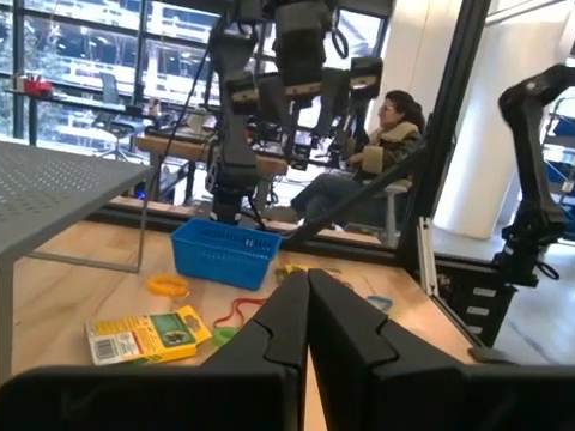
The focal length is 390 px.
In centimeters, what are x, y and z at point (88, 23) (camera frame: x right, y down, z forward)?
(-185.1, -178.4, 352.3)

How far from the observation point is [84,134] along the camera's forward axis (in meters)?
3.735

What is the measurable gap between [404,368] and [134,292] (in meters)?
0.492

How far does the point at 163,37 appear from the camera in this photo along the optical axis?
3591mm

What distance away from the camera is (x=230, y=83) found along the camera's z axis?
0.461 m

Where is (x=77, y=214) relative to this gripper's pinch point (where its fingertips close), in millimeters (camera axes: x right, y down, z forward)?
(-174, -21, 193)

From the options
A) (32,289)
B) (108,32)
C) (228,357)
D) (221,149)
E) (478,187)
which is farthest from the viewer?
(478,187)

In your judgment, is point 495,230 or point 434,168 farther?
point 495,230

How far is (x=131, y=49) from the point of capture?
3.599 metres

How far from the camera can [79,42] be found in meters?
3.555

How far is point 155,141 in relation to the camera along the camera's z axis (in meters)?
1.919

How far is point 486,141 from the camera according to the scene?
3.980 metres

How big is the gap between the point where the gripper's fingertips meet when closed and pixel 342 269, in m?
0.605

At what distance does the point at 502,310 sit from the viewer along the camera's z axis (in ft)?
2.610

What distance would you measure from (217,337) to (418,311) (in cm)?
32.4

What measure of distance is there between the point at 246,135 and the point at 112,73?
3554 mm

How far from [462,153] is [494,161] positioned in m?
0.320

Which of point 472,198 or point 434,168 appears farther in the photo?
point 472,198

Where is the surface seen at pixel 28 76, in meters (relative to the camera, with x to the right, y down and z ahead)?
(-2.475, -1.332, 3.596)

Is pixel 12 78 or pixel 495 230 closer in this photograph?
pixel 12 78

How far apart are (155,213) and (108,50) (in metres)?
3.526

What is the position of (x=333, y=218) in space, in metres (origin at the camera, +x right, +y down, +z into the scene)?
(0.087, 0.006, 0.740)

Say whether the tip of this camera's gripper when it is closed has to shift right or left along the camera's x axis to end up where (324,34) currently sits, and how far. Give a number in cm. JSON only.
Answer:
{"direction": "right", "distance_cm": 3.5}

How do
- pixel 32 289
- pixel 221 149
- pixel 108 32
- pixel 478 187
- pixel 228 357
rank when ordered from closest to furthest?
1. pixel 228 357
2. pixel 32 289
3. pixel 221 149
4. pixel 108 32
5. pixel 478 187

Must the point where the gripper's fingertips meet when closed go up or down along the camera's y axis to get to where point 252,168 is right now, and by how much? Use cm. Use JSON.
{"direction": "up", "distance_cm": 10.5}

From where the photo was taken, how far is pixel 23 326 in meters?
0.384

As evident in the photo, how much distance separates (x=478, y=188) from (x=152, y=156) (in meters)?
3.414
